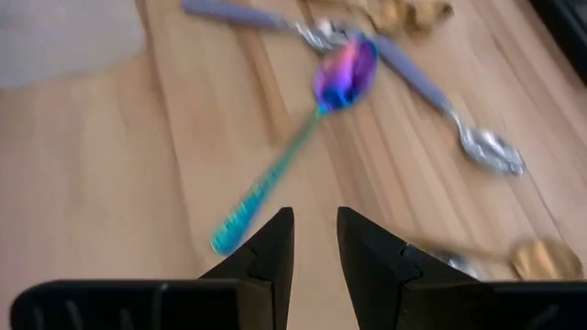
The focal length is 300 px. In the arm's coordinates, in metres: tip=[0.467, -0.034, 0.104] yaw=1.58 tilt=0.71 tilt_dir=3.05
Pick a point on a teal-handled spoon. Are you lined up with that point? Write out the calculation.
Teal-handled spoon: pixel (345, 73)
Going straight down, the gripper lands at: (292, 245)
Gap right in the picture: about 0.039 m
Gap up in the picture: about 0.131 m
Picture right, in the arm's axes = (cos(yaw), sin(yaw)) = (cos(1.58), sin(1.58)) = (-0.009, 1.000)
Picture up, in the arm's axes = (-sin(yaw), cos(yaw)) = (-1.000, -0.009)
Move = gap right * picture right + gap up * picture up = 0.039 * (-0.009, 1.000) + 0.131 * (-1.000, -0.009) = (-0.131, 0.038) m
New position = tip + move = (0.467, -0.034) + (-0.131, 0.038) = (0.336, 0.004) m
Distance to move = sqrt((-0.131)^2 + 0.038^2) = 0.136 m
Lined up (within 0.02 m)? 0.136 >= 0.02, so no
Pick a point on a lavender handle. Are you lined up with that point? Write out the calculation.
Lavender handle: pixel (392, 54)
Going straight down, the gripper lands at: (292, 245)
Gap right in the picture: about 0.091 m
Gap up in the picture: about 0.169 m
Picture right, in the arm's axes = (cos(yaw), sin(yaw)) = (cos(1.58), sin(1.58)) = (-0.009, 1.000)
Picture up, in the arm's axes = (-sin(yaw), cos(yaw)) = (-1.000, -0.009)
Move = gap right * picture right + gap up * picture up = 0.091 * (-0.009, 1.000) + 0.169 * (-1.000, -0.009) = (-0.170, 0.089) m
New position = tip + move = (0.467, -0.034) + (-0.170, 0.089) = (0.297, 0.055) m
Distance to move = sqrt((-0.170)^2 + 0.089^2) = 0.192 m
Lined up (within 0.02 m)? 0.192 >= 0.02, so no
